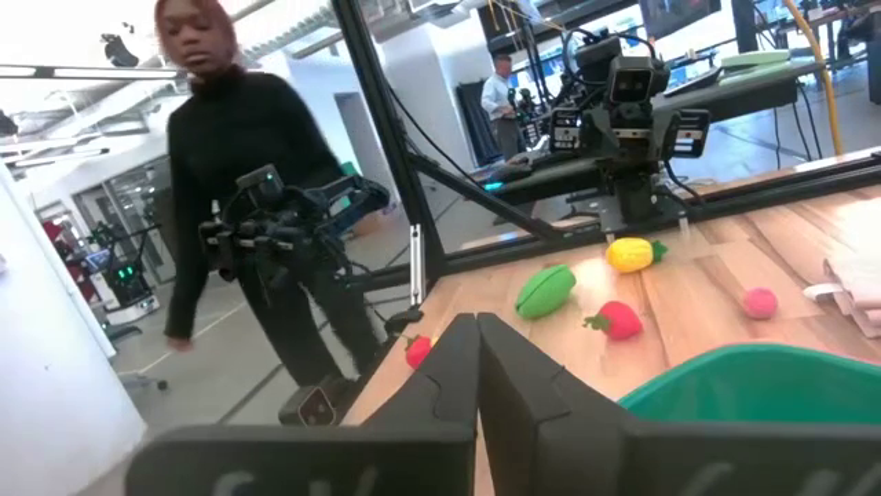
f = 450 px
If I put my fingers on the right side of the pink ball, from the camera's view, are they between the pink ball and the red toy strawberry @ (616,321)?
no

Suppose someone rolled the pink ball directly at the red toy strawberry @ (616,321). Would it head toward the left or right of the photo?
left

